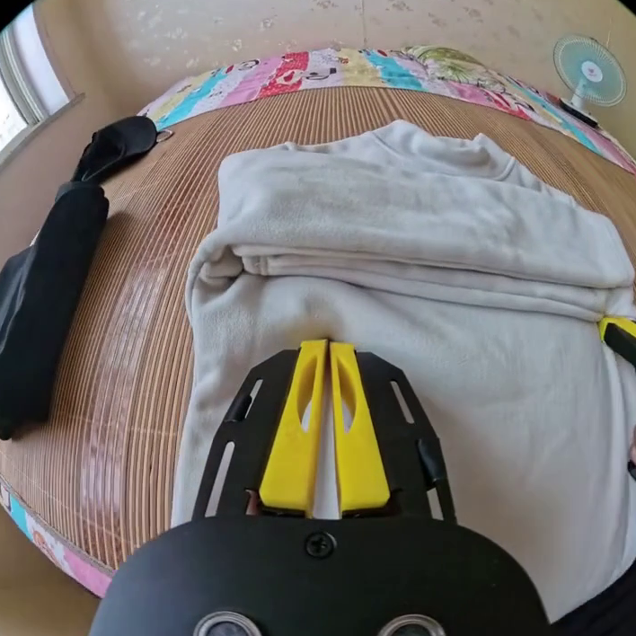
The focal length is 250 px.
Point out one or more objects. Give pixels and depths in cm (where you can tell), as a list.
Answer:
- woven bed mat (139, 268): 31.8 cm
- striped quilt (319, 70)
- black folded garment (31, 304)
- white long sleeve (454, 357)

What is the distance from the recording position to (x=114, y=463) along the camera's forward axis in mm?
191

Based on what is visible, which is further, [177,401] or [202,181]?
[202,181]

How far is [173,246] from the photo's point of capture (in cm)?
32.4

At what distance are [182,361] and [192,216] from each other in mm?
235

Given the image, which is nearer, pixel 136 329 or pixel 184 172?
pixel 136 329

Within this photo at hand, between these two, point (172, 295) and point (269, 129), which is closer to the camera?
point (172, 295)

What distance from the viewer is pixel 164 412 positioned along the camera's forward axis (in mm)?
213

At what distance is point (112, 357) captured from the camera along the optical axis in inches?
10.02

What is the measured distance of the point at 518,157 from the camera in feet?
1.249

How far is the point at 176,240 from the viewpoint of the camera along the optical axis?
1.080 feet

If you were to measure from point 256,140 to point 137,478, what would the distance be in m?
0.581

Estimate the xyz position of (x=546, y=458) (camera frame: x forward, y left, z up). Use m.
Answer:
(0.135, -0.191, -0.111)

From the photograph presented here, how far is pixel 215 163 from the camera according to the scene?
0.426 meters

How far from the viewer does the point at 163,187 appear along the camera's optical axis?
1.382 feet

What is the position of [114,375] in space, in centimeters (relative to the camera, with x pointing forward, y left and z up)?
(24.2, 24.4, -6.0)

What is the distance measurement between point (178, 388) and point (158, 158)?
61.9cm

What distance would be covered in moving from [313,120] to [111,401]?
61.4 centimetres
